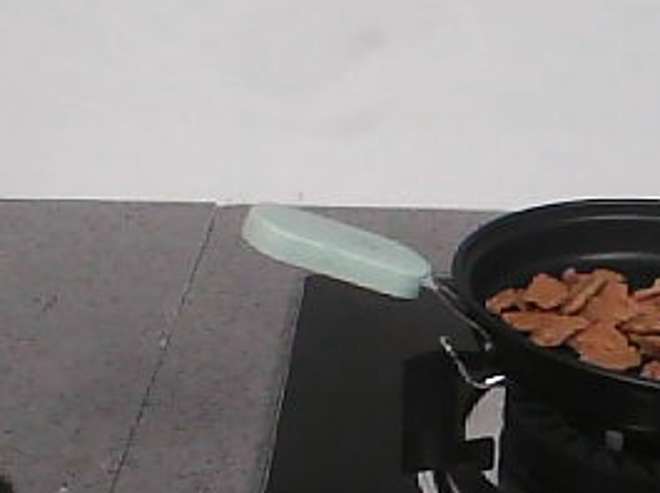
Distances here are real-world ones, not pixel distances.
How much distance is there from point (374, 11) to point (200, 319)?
205mm

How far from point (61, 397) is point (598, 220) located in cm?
24.6

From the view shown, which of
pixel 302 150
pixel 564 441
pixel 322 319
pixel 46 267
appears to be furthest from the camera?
pixel 302 150

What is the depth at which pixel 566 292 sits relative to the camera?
18.51 inches

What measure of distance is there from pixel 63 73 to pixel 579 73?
295mm

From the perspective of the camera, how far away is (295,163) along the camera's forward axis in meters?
0.727

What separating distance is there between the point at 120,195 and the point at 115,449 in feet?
0.872

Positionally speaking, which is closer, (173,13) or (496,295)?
(496,295)

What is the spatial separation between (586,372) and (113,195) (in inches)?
16.75

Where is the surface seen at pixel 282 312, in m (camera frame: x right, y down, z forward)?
(-0.024, 0.033, 0.614)

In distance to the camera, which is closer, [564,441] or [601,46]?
[564,441]

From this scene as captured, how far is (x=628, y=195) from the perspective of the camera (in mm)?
726

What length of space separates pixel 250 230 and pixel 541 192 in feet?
1.185

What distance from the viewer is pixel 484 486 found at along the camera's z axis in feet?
1.459

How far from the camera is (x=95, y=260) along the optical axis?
0.667 metres

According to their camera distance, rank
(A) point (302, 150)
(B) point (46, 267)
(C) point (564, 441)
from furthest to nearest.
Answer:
(A) point (302, 150) > (B) point (46, 267) > (C) point (564, 441)

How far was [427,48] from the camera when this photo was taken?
0.692 meters

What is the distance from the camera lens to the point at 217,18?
69.0 centimetres

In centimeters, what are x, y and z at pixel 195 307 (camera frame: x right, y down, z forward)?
(-6.8, 3.1, 61.7)

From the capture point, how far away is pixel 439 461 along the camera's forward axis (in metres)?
0.451

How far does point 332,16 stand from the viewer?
686 mm

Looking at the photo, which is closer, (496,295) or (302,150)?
(496,295)

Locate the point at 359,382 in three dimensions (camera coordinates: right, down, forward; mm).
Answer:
(14, 61, 548)
